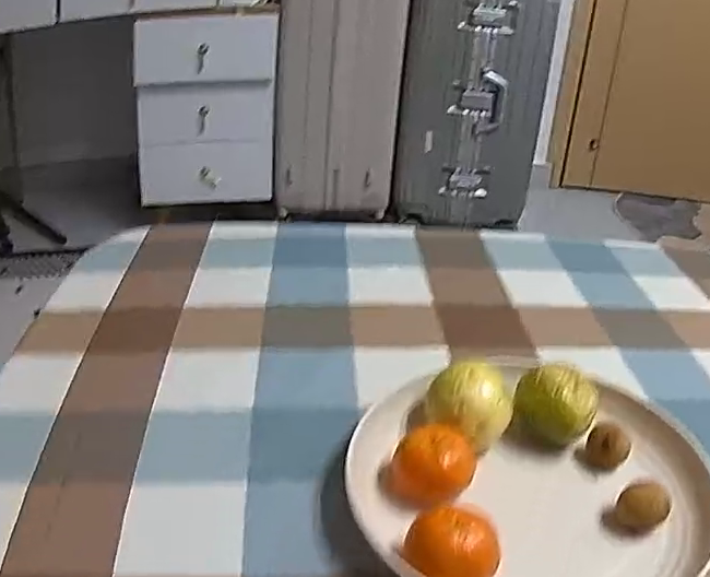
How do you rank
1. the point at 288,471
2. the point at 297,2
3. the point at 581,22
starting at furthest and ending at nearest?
the point at 581,22, the point at 297,2, the point at 288,471

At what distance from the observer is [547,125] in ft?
8.177

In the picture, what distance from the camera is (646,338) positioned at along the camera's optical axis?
1.890ft

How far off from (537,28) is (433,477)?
1679 mm

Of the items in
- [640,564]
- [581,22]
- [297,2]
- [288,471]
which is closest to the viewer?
[640,564]

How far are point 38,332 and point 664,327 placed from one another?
1.932 ft

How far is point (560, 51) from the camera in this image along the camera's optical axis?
2366 mm

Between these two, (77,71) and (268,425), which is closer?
(268,425)

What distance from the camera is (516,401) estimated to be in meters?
0.443

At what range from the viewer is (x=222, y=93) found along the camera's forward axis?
1.884 m

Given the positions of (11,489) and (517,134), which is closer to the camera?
(11,489)

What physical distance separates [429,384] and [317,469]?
0.100m

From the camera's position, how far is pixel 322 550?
361mm

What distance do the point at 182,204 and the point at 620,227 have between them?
150.2cm

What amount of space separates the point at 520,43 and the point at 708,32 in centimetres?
110.4

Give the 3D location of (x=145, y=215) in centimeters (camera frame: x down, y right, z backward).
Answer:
(-26.0, -71.4, -220.7)

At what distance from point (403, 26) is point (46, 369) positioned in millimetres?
1524

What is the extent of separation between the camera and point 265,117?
192.0 cm

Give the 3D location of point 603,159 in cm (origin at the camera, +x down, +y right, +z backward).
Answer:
(-54.4, 96.6, -254.0)

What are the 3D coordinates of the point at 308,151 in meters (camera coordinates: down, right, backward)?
(-0.399, -0.144, -1.940)

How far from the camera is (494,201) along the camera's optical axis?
6.482 ft

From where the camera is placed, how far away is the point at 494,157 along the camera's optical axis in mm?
1912

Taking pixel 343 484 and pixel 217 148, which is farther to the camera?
pixel 217 148
